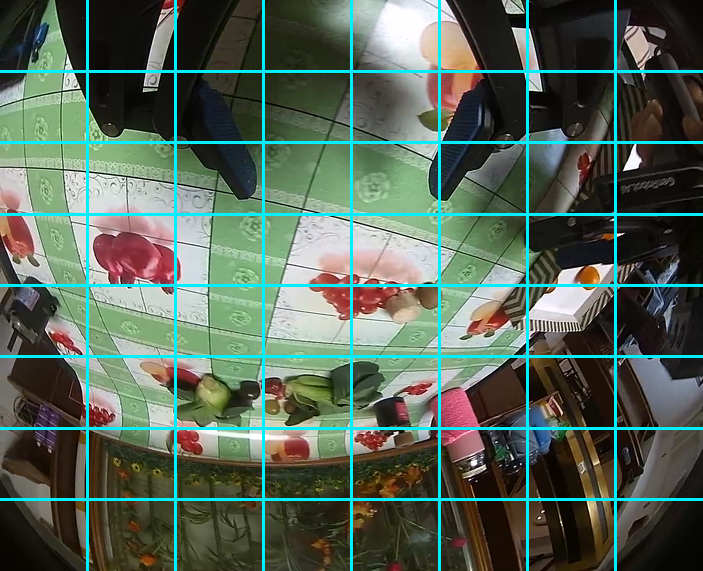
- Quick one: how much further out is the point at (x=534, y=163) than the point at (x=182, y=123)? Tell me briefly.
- 10.6 centimeters farther.
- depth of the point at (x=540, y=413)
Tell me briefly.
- Approximately 125.9 centimeters.
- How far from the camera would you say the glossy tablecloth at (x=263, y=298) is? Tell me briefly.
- Roughly 22.1 centimeters.
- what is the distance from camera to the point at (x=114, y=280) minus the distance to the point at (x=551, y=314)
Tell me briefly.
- Just about -13.8 centimeters.
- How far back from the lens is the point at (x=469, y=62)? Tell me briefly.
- That's 11.6 centimeters.
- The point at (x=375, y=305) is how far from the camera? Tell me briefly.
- Estimated at 24.9 centimeters.
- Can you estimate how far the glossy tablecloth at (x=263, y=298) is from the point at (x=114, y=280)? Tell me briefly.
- The distance is about 14.6 centimeters.
